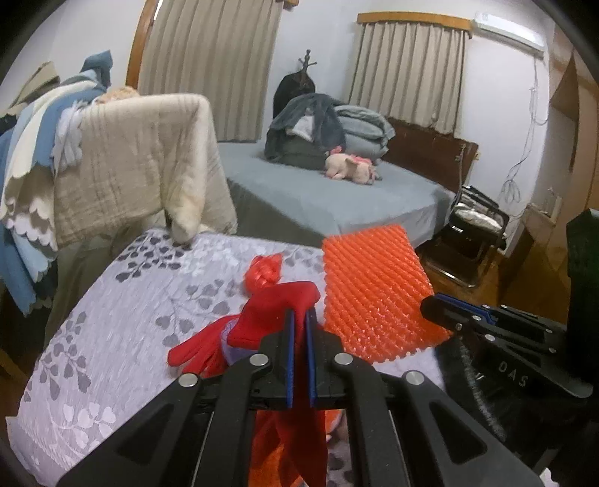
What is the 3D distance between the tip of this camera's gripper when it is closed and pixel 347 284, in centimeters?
8.7

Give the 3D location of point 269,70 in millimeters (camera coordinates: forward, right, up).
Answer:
(2094, -355, 2225)

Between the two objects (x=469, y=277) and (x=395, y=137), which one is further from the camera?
(x=395, y=137)

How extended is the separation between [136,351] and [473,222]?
1.69 m

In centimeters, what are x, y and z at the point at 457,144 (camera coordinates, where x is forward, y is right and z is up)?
(171.8, 161.2, 112.4)

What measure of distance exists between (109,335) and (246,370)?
29.1 cm

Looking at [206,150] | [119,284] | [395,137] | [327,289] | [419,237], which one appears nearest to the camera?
[327,289]

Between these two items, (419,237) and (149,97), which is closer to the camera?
(149,97)

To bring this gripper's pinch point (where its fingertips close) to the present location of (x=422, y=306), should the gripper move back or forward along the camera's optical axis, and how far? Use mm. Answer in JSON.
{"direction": "forward", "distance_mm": 25}

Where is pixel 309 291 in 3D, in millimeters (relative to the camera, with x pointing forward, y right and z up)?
(147, 7, -23)

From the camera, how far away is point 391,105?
207.7 centimetres

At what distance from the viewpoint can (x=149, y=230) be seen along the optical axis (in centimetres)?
44.5

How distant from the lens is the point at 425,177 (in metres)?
2.07

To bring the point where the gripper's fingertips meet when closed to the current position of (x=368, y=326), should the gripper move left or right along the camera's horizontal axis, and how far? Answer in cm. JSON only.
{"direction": "right", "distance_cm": 5.6}

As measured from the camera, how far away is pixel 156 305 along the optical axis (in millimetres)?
285

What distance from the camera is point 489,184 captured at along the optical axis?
1.64 meters

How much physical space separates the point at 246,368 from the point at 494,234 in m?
1.65

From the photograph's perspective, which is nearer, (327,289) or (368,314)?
(368,314)

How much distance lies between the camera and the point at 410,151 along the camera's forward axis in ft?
6.97

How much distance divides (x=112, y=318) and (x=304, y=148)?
4.570ft

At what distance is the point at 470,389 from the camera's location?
0.639 feet

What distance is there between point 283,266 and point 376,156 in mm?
1263

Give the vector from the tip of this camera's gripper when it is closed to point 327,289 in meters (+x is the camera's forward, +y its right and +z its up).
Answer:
(0.078, 0.027, 0.003)

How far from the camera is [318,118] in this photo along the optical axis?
1.25 m

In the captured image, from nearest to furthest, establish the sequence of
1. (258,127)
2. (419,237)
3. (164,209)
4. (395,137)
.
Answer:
(164,209)
(419,237)
(395,137)
(258,127)

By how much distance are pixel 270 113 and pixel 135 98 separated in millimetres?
2617

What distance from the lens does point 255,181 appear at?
979mm
